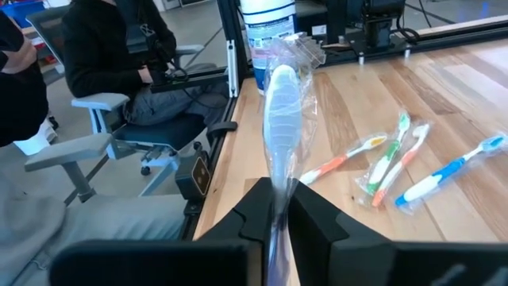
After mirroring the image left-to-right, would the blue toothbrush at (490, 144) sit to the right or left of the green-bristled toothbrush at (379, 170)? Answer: Left
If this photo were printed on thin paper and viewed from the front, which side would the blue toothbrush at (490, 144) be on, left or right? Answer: Right
